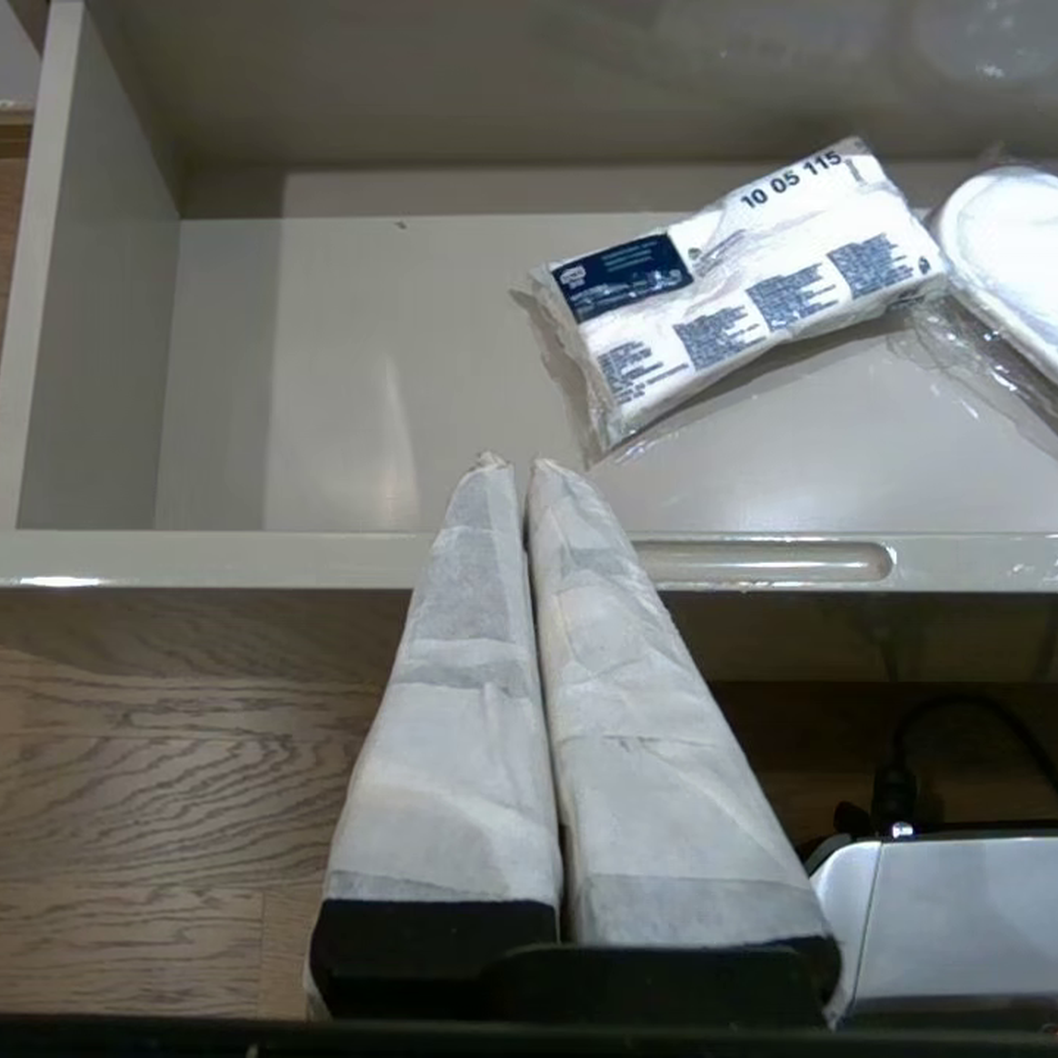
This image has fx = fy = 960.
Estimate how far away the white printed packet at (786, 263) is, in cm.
50.5
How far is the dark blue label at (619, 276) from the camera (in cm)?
53.5
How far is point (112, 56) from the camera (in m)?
0.47
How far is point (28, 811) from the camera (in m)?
0.87
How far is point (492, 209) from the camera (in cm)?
57.5
